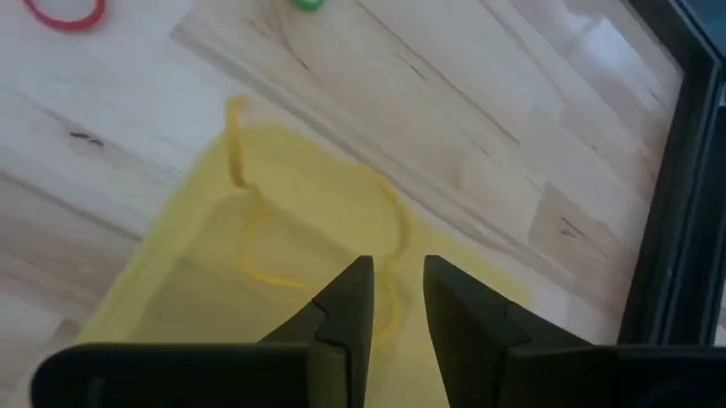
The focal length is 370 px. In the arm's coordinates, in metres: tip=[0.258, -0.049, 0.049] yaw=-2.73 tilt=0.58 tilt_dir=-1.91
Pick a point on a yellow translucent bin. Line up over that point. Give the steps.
Yellow translucent bin: at (278, 210)
Where the gripper would land: (326, 252)
Offset right in the image ≈ -0.022 m
Offset up in the image ≈ 0.019 m
Image right, in the arm's axes = (cos(yaw), sin(yaw)) = (cos(-2.73), sin(-2.73)) = (-0.916, -0.400)
Image up, in the arm's axes = (-sin(yaw), cos(yaw)) = (0.400, -0.916)
Move = offset right × image right + offset up × image up = -0.022 × (-0.916, -0.400) + 0.019 × (0.400, -0.916) = (0.028, -0.009) m
New position = tip + move = (0.258, -0.049) + (0.028, -0.009) = (0.286, -0.058) m
Distance to move = √(0.028² + (-0.009)²) = 0.029 m
Lined up before moving (within 0.02 m)? 0.029 ≥ 0.02, so no
